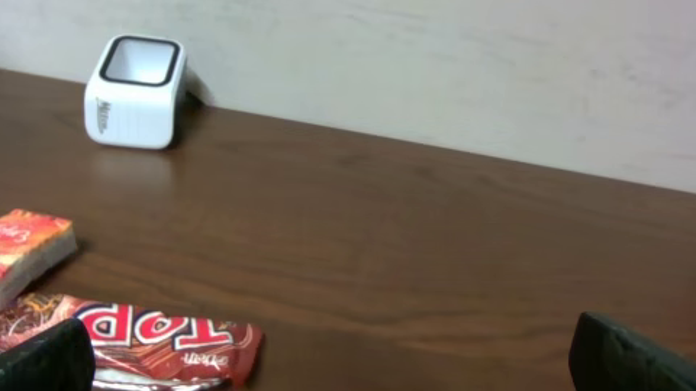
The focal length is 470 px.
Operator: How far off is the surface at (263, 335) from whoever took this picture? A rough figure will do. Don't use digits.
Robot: Thirty centimetres.
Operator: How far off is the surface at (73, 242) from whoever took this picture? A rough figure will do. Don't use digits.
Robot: Thirty-three centimetres.
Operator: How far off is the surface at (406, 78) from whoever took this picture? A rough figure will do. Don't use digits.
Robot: Fifty-seven centimetres.
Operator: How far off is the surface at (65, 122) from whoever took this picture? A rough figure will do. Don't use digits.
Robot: Forty-nine centimetres.
